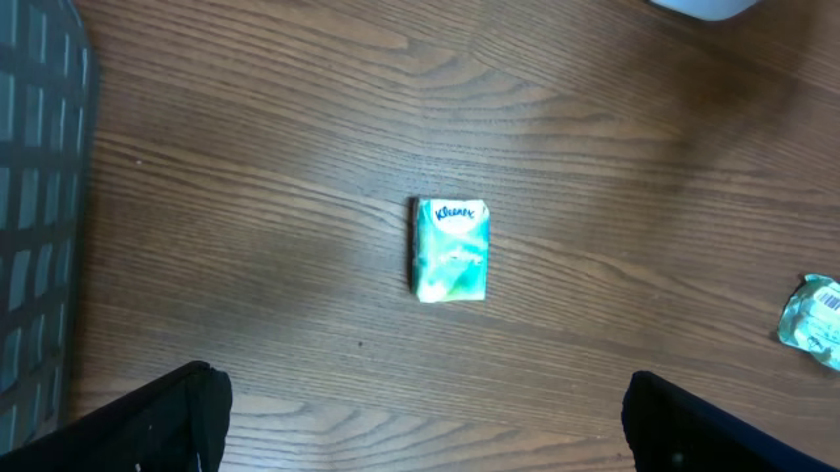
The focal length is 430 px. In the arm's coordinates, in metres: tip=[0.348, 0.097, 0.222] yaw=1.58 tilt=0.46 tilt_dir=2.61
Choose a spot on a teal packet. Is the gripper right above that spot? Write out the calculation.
Teal packet: pixel (450, 220)
Spot straight below the gripper: (344, 260)
Gap right in the image ≈ 0.073 m
Gap up in the image ≈ 0.031 m
Image right, in the arm's axes = (cos(yaw), sin(yaw)) = (cos(1.58), sin(1.58)) = (-0.009, 1.000)
Image up, in the arm's axes = (-sin(yaw), cos(yaw)) = (-1.000, -0.009)
Move = gap right * image right + gap up * image up = 0.073 * (-0.009, 1.000) + 0.031 * (-1.000, -0.009) = (-0.032, 0.073) m
New position = tip + move = (0.348, 0.097) + (-0.032, 0.073) = (0.316, 0.170) m
Length of the move = sqrt((-0.032)^2 + 0.073^2) = 0.080 m
Lined up (within 0.02 m)? 0.080 >= 0.02, so no
